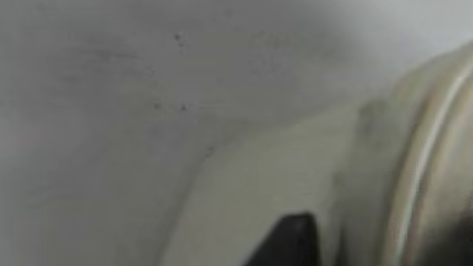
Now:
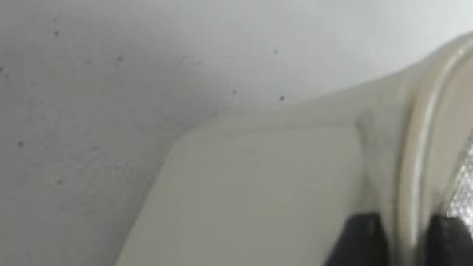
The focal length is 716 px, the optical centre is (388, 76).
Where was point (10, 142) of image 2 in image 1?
[182, 99]
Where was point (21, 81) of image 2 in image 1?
[198, 46]
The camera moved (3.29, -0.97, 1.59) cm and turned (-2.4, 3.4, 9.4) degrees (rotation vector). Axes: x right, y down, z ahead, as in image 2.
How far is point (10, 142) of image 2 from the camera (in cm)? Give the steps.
Same point in image 1: (182, 99)
Lens distortion: small
With the camera's turn undone = (182, 99) rotated by (2.4, -3.4, -9.4) degrees = (140, 107)
Shift in x = 140 − 10 = 130 px
Pixels from centre = 140 − 388 = -248 px
Depth = (focal length × move right − pixels from centre × move ahead) / shift = (716 × 3.29 − (-248) × 1.59) / 130 = (2355.64 − (-394.32)) / 130 = 2749.96 / 130 = 21.2 cm
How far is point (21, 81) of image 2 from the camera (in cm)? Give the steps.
Same point in image 1: (198, 46)
Lens distortion: small
With the camera's turn undone = (198, 46) rotated by (2.4, -3.4, -9.4) degrees = (147, 51)
Shift in x = 147 − 21 = 126 px
Pixels from centre = 147 − 388 = -241 px
Depth = (focal length × move right − pixels from centre × move ahead) / shift = (716 × 3.29 − (-241) × 1.59) / 126 = (2355.64 − (-383.19)) / 126 = 2738.83 / 126 = 21.7 cm
